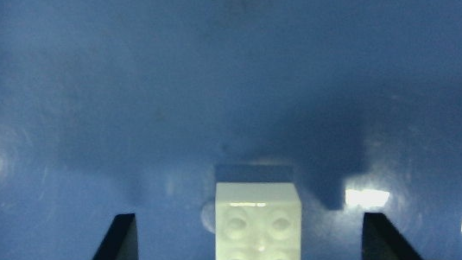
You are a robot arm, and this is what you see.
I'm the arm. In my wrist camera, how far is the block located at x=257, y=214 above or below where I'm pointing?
0.7 centimeters up.
